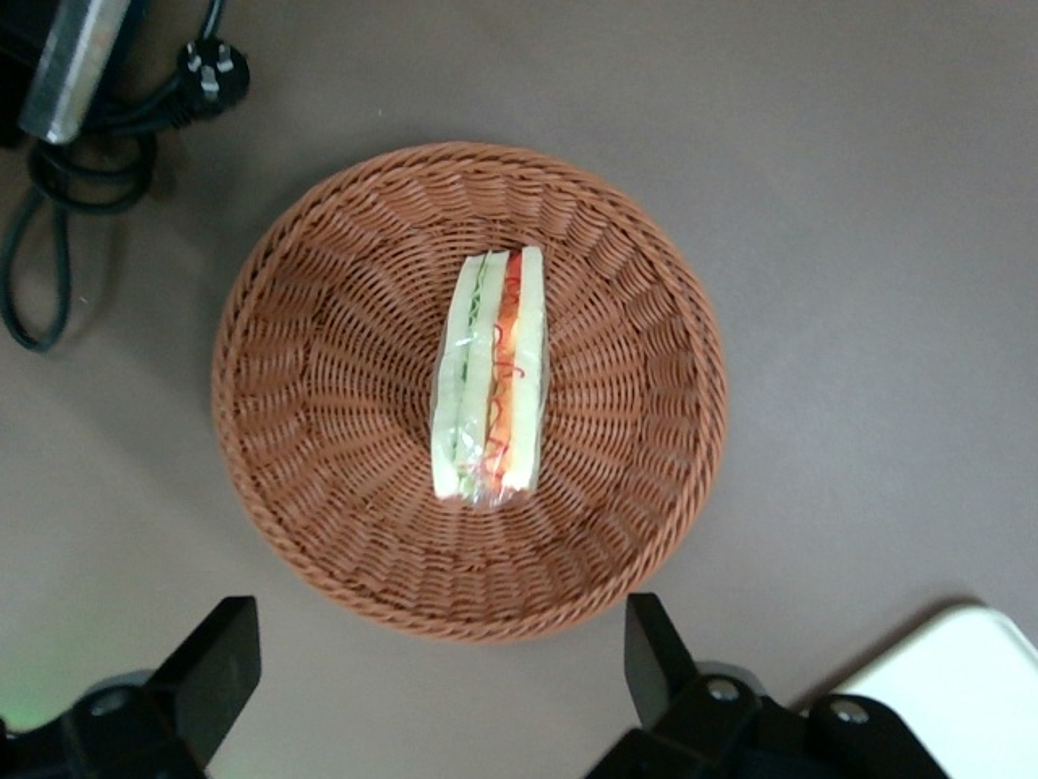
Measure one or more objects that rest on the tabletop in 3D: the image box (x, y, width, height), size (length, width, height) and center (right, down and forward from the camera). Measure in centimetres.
1. black power plug: [177, 37, 73, 85]; [4.4, 3.2, 3.2]; [-17.4, -17.5, 36.0] cm

